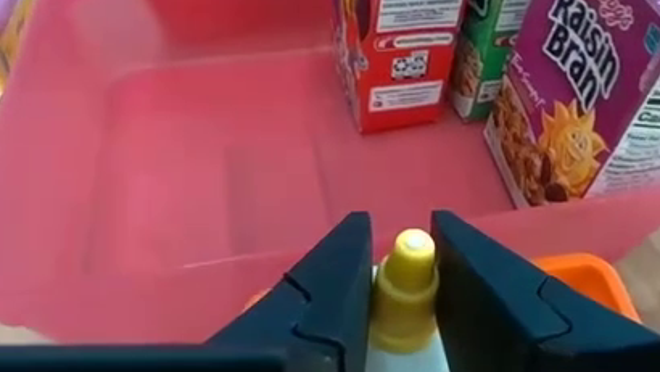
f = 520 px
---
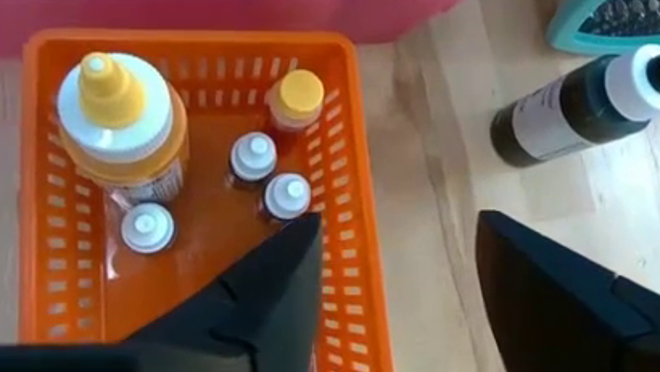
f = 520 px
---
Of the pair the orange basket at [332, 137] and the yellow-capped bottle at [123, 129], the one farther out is the orange basket.
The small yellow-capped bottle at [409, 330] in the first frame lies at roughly 9.9 cm from the camera.
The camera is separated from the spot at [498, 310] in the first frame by 6.9 cm.
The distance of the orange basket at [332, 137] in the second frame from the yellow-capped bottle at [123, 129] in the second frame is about 9.3 cm.
